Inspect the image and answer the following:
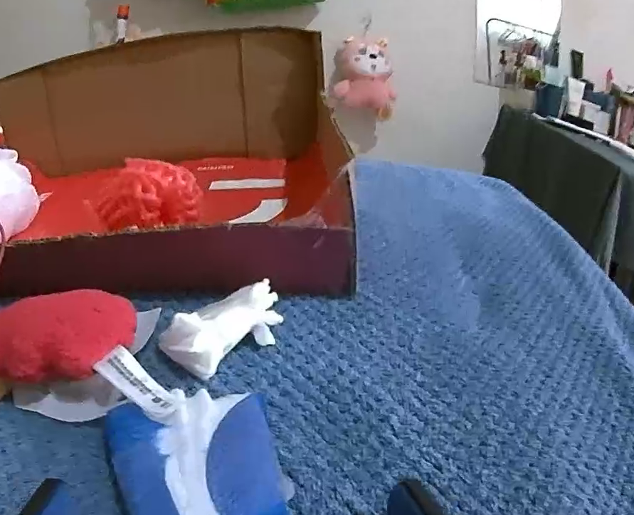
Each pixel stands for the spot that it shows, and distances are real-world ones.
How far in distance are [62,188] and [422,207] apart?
1.105 ft

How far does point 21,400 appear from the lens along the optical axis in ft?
0.46

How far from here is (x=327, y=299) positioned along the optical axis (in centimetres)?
21.5

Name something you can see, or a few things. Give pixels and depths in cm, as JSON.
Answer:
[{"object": "blue-and-white tissue pack", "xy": [206, 504], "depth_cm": 9.8}, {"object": "white crumpled tissue", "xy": [220, 327], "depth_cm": 16.3}]

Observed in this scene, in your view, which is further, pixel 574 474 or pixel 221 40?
pixel 221 40

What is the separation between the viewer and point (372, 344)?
0.607 ft

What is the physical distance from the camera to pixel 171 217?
0.21m

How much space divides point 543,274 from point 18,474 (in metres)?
0.30

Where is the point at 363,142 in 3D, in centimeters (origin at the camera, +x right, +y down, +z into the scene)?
(15.4, -36.1, 133.2)

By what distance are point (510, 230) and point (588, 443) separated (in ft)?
0.67

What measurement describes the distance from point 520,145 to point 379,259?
103.9 cm

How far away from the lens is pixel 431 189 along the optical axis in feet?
1.28

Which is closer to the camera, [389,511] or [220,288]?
[389,511]

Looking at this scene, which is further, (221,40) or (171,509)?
(221,40)

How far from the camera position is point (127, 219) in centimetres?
20.9

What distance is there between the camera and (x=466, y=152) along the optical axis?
1.32m

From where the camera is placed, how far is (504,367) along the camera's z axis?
176 mm

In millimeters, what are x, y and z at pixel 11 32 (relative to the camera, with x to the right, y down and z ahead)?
(-978, -890, 1122)
